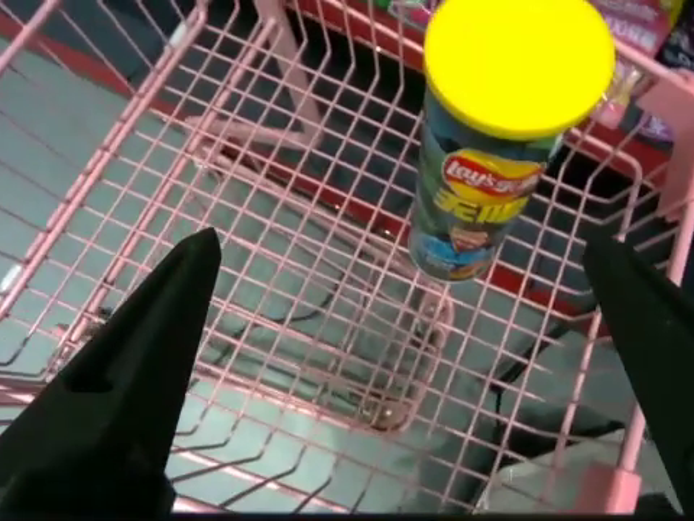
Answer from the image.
In this image, the depth of pixel (x=474, y=235) is roughly 26.3 cm.
The camera sees pixel (x=681, y=164) at a depth of 26.6 cm.
Pixel (x=583, y=99) lies at roughly 16.6 cm from the camera.
Of pixel (x=661, y=34) and pixel (x=78, y=452), the shallower in depth is pixel (x=78, y=452).
From pixel (x=503, y=68) to pixel (x=474, y=235) it is 10.8 cm.
Relative to the camera, pixel (x=503, y=68) sits at a depth of 17.2 cm.
From the lens, pixel (x=649, y=102) is about 28.6 cm away.
distance from pixel (x=78, y=452) to pixel (x=681, y=164) is roughly 31.7 cm
